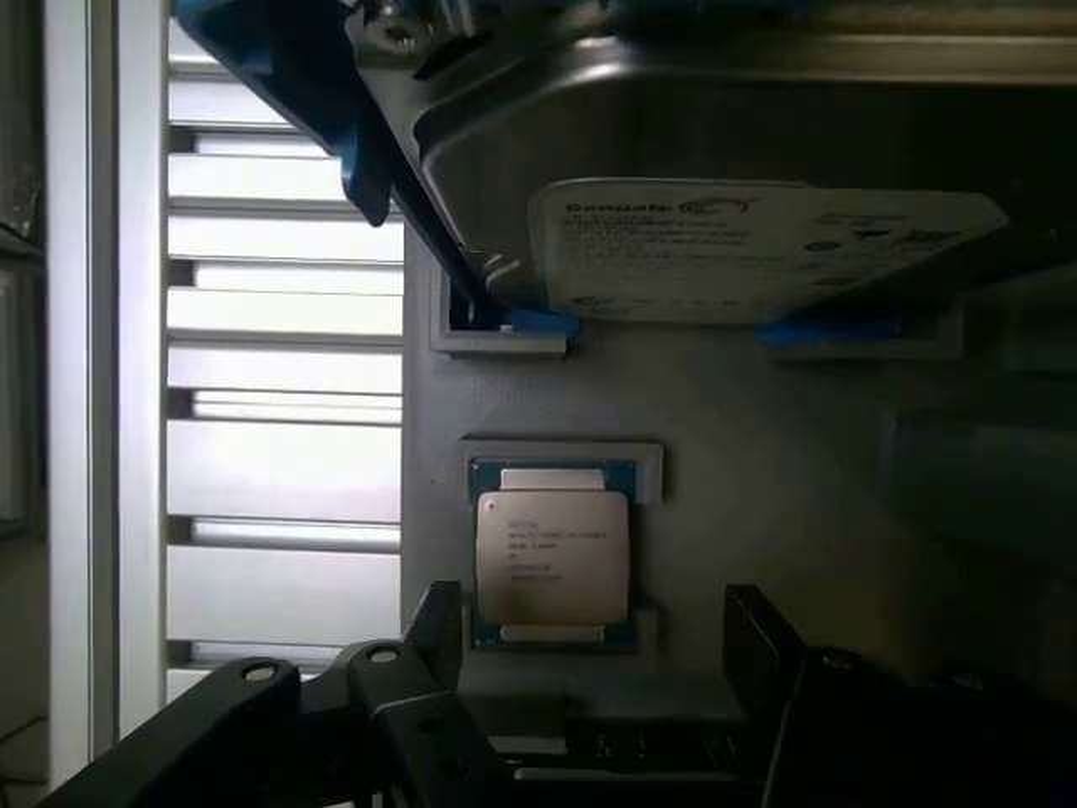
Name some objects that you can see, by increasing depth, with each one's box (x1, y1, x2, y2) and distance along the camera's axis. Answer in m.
- silver hard drive: [347, 0, 1077, 323], 0.066 m
- silver CPU processor: [476, 470, 631, 640], 0.183 m

